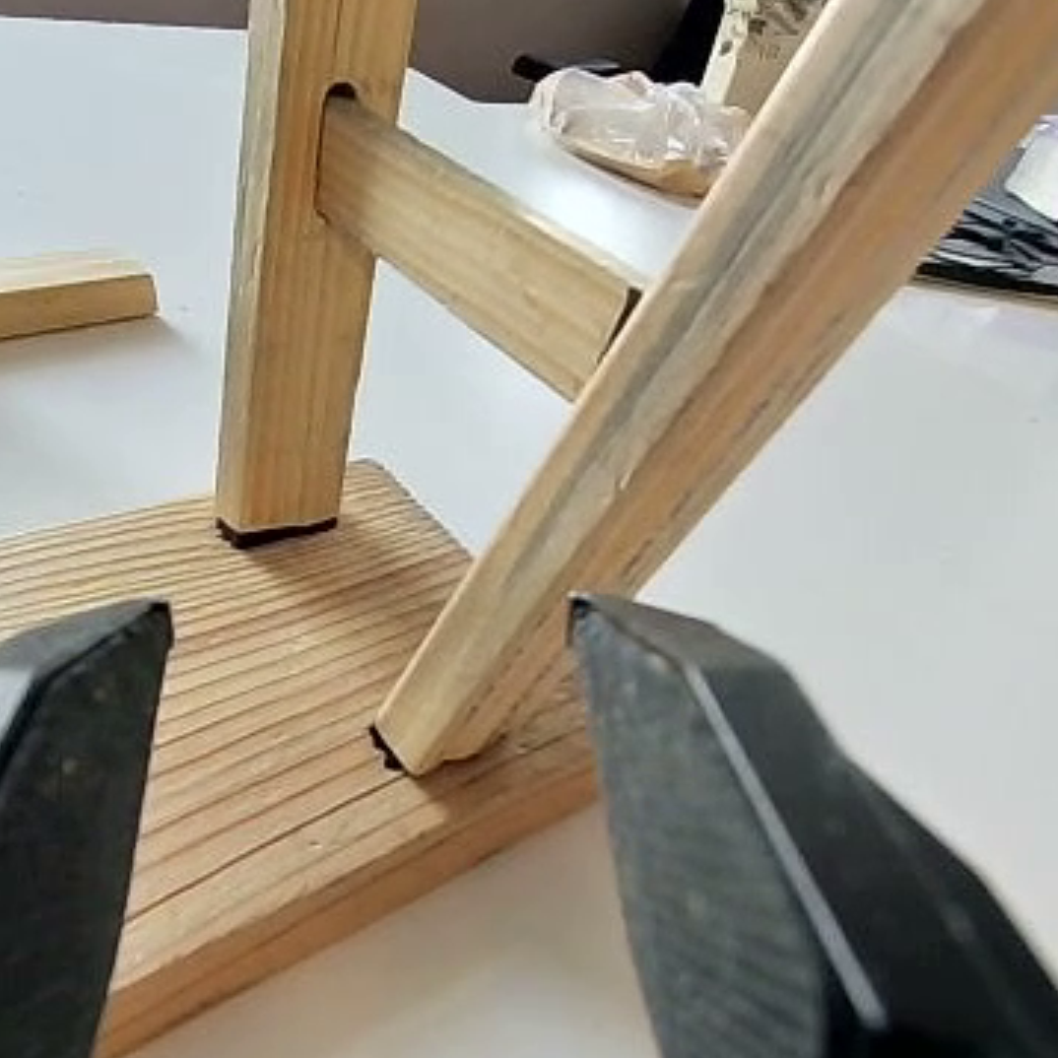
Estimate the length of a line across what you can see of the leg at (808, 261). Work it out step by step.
True size: about 2.9 cm
Edge pixels: (716, 187), (872, 313)
Size in pixels = sqrt((872 - 716)^2 + (313 - 187)^2) = 201 px
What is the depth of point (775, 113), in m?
0.114
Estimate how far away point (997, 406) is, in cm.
47.4
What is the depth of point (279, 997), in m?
0.186
